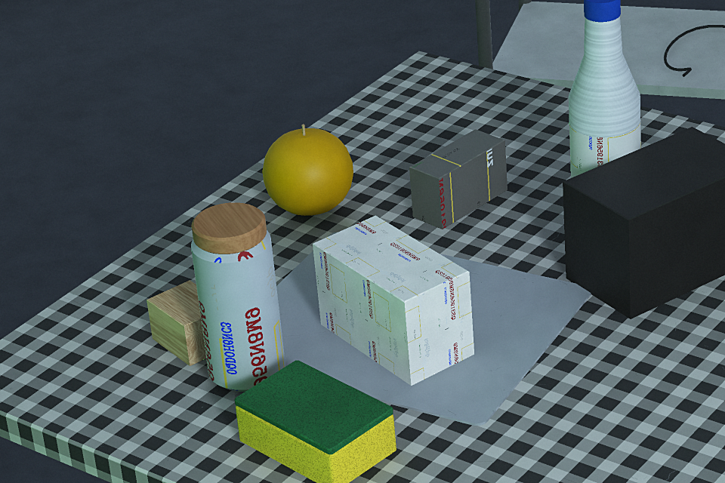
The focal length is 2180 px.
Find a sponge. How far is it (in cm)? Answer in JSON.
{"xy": [316, 424], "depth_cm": 162.6}
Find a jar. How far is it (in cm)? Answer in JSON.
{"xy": [237, 295], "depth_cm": 168.5}
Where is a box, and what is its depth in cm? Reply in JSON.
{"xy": [394, 299], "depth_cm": 169.7}
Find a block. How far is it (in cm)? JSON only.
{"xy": [178, 322], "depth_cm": 176.1}
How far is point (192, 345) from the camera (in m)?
1.769
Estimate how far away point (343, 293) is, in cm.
176.2
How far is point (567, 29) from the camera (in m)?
3.413
